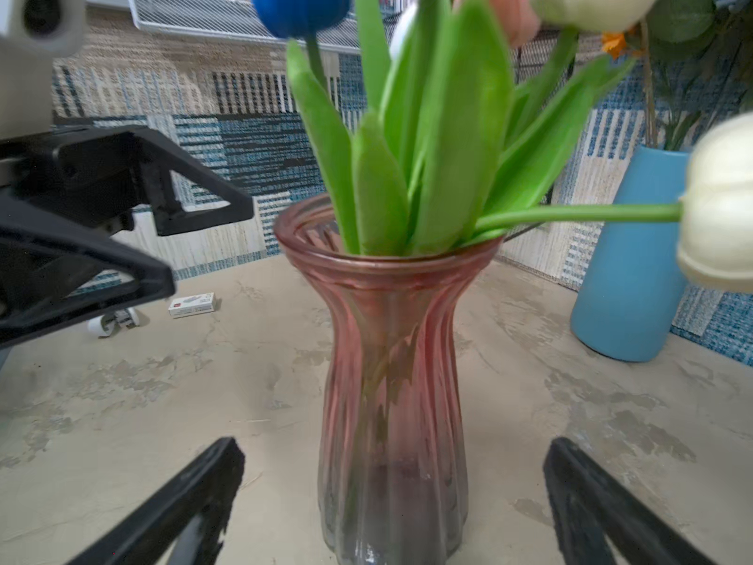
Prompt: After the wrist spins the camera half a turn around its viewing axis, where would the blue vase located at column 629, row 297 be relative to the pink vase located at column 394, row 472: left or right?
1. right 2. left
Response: 2

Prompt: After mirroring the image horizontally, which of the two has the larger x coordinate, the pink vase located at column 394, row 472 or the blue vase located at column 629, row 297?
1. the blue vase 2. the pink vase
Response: 2

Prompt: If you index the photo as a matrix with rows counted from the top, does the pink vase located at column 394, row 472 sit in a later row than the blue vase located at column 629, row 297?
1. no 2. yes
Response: 2

